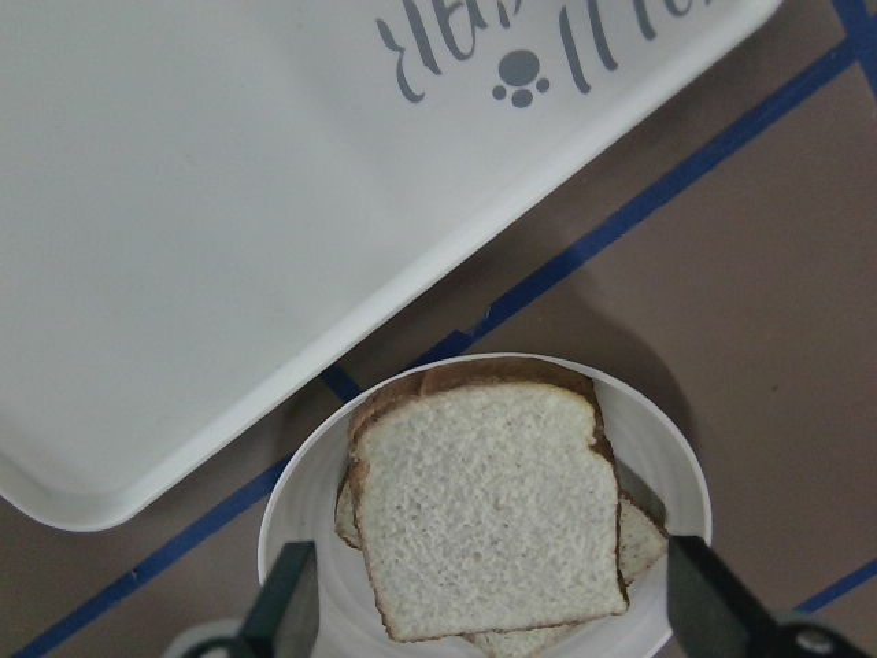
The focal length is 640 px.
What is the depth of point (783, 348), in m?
0.281
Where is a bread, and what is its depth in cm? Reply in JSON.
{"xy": [485, 483], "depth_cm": 24.4}
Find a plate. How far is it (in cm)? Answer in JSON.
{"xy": [655, 458], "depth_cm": 28.2}
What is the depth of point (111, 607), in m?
0.302
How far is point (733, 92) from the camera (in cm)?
24.2
